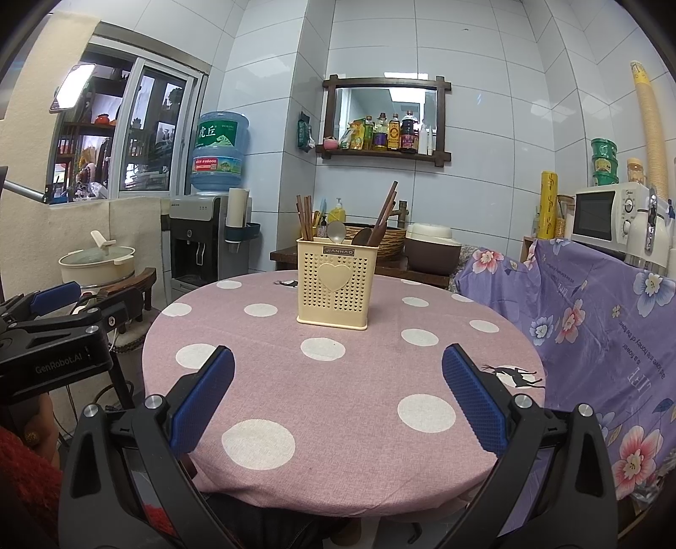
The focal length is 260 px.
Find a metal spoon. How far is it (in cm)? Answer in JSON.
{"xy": [336, 232], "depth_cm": 47.5}
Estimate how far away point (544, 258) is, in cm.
93.3
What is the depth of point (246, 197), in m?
1.03
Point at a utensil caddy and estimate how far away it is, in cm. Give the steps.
Pixel: (333, 284)
Edge pixels: (328, 326), (337, 244)
Size in the image = √((337 - 328)² + (326 - 244)²) = 82 px
True size ≈ 15.4 cm
Distance from the camera = focal length · true size / size in the image = 260 · 15.4 / 82 = 48.8 cm
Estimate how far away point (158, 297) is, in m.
1.08
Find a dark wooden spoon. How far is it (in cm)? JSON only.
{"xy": [362, 235], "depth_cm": 49.1}
